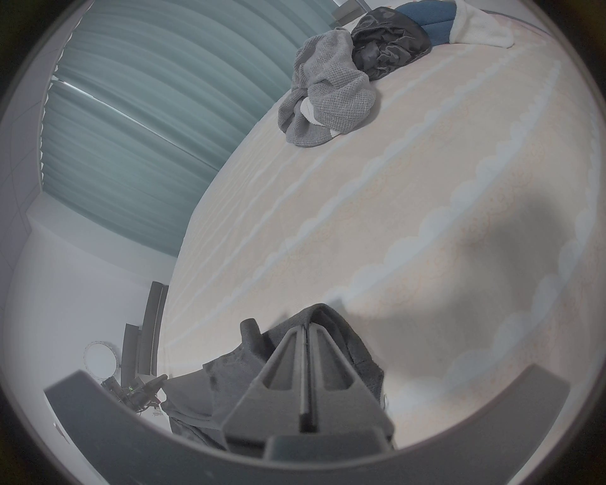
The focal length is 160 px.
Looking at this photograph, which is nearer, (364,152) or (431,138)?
(431,138)

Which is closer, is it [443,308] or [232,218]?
[443,308]

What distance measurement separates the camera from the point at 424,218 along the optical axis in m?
0.091

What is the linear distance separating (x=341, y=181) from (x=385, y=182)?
0.046m

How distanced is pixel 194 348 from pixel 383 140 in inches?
17.77

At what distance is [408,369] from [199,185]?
5.992 feet

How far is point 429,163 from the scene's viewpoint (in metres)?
0.098

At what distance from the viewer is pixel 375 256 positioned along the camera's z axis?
10.7 cm

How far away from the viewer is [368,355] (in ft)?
0.272

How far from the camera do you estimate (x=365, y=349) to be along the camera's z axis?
86mm

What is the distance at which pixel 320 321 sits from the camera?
0.100 m

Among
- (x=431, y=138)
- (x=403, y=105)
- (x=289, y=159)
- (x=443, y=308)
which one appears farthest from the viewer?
(x=289, y=159)

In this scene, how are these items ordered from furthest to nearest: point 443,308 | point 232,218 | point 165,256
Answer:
point 165,256
point 232,218
point 443,308

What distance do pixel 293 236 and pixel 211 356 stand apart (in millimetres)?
227

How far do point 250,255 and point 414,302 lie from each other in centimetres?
19.9

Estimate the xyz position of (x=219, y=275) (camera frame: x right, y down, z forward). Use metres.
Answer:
(-0.152, 0.059, 0.277)

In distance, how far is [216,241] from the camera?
362mm

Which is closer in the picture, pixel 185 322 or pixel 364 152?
pixel 364 152

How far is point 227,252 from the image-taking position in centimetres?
28.7

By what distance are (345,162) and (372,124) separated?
0.203ft

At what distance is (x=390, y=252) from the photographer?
10.0cm

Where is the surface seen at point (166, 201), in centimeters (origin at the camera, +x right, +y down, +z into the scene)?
(-147.1, -45.1, 142.8)

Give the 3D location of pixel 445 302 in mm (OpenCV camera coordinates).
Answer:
(77, 32, 68)
